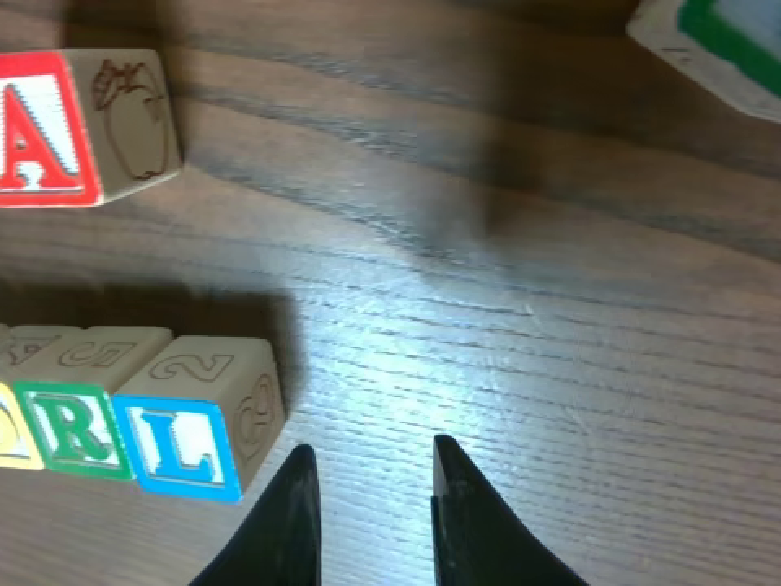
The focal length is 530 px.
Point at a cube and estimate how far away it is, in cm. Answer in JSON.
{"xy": [80, 371], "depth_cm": 13.4}
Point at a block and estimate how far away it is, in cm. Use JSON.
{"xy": [62, 111], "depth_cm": 9.9}
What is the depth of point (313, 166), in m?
0.122
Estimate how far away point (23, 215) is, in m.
0.150
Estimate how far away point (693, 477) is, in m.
0.131
